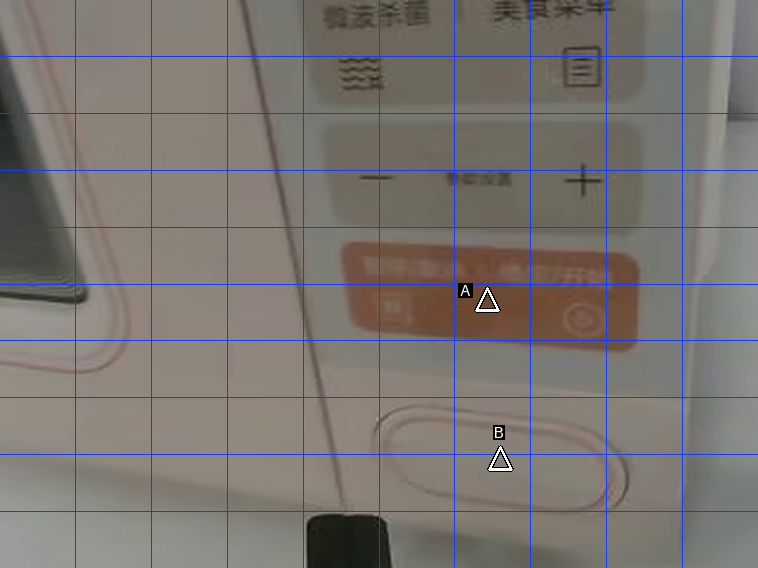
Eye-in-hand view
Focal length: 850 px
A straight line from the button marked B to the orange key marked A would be 0.044 m long.
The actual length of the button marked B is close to 0.056 m.
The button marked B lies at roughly 0.193 m from the camera.
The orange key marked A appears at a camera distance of 0.172 m.
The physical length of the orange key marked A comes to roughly 0.059 m.
